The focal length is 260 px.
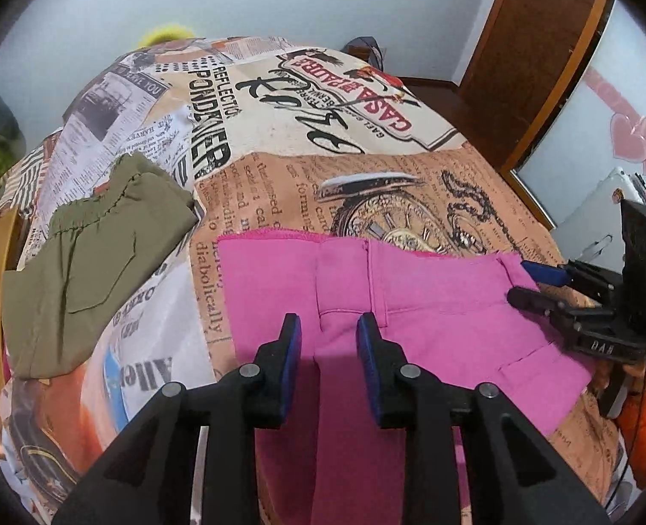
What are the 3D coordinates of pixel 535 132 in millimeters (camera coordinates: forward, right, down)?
(815, 1005, -613)

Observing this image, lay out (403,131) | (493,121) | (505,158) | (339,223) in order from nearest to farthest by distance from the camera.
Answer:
1. (339,223)
2. (403,131)
3. (505,158)
4. (493,121)

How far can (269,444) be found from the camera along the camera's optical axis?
0.324ft

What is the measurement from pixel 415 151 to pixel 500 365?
262 mm

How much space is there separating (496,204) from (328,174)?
0.215 metres

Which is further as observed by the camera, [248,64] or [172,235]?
[248,64]

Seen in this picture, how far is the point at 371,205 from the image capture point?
0.210m

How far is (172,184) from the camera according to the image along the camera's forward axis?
218mm

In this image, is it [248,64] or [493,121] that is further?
[493,121]

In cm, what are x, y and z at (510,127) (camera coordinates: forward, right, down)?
(139.4, 140.0, -100.2)

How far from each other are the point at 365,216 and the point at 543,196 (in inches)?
53.30

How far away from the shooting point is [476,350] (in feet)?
0.470

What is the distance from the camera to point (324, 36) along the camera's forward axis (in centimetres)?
103.9

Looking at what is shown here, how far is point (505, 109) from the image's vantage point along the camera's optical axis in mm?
1355

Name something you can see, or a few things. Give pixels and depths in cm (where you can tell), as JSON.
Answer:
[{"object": "wooden door", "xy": [521, 66]}, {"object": "printed bedspread", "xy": [286, 185], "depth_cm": 18.9}]

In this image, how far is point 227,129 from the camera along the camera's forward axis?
23.9cm

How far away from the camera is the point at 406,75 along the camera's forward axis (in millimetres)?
1517

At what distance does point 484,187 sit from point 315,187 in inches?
8.77
